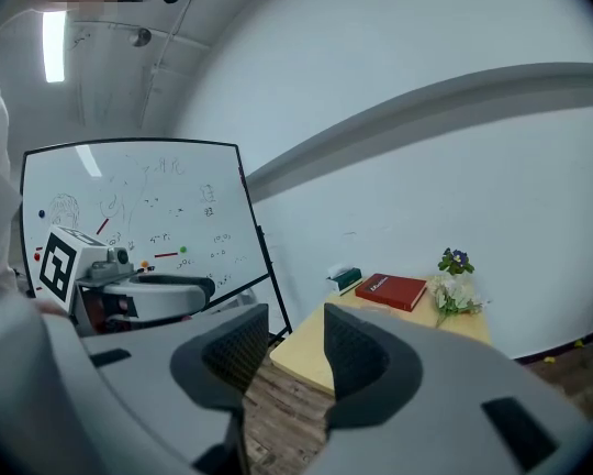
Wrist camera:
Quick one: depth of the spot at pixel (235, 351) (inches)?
2.7 in
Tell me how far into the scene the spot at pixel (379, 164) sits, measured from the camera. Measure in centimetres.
66.1 cm
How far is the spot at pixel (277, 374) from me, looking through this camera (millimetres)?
1379 mm
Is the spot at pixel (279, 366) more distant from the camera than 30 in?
no
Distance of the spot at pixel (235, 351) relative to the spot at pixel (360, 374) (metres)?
0.062 m
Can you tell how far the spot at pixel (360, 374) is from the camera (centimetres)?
6.8 cm
